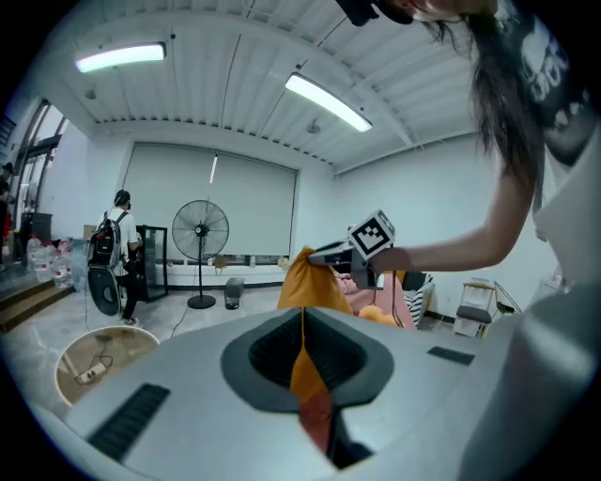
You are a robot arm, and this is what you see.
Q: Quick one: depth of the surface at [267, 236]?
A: 2.91 m
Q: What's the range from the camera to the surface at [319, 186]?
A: 3.23 m
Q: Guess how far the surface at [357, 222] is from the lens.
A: 2.87 m
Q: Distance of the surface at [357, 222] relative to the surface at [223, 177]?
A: 2.86 m
